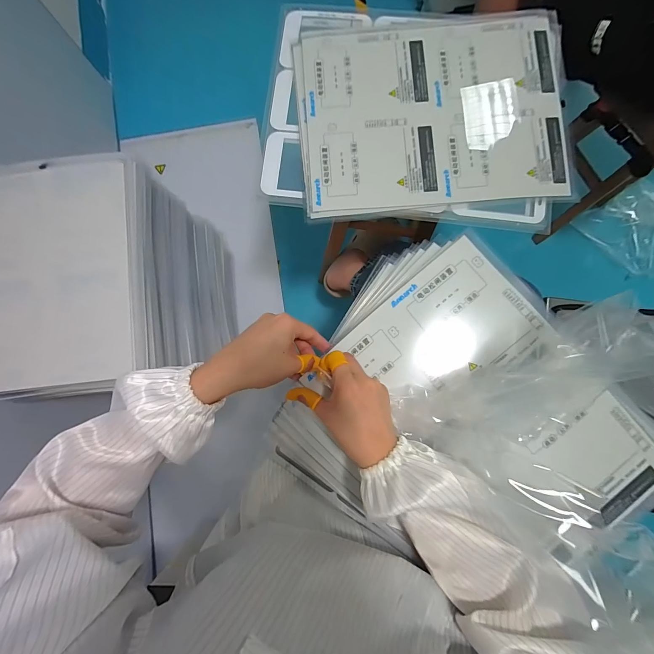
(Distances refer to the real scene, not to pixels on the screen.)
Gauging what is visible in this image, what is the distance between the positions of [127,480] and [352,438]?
0.695 feet

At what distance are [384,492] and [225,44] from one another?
242.5 centimetres

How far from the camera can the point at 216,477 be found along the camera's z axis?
1.12 metres

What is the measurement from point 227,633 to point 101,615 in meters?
0.09

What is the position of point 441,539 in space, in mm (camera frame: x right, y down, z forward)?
(107, 198, 298)

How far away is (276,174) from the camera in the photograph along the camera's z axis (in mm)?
457

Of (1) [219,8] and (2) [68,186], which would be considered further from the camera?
(1) [219,8]

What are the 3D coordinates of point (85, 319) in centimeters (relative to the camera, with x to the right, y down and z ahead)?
(-40.4, -1.4, 52.7)

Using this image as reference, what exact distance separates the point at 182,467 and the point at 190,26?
2155 millimetres

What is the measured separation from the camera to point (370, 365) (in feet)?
1.29

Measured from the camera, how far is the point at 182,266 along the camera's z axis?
27.81 inches

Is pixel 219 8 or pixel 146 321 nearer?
pixel 146 321

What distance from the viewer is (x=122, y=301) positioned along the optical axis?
1.740 feet

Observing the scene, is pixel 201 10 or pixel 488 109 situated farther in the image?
pixel 201 10

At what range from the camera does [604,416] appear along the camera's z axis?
37.3 cm

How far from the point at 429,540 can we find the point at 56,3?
1.72 metres

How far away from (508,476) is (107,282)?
649 mm

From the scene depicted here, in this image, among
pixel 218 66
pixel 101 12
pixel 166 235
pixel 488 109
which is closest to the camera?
pixel 488 109

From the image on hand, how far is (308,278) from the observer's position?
42.41 inches

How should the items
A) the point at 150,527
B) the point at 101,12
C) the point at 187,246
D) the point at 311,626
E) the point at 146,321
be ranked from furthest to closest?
the point at 101,12
the point at 150,527
the point at 187,246
the point at 146,321
the point at 311,626

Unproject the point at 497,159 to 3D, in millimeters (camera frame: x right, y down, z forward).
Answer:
(242, -238, 447)

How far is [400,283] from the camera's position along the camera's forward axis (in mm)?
407

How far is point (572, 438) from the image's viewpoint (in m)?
0.37
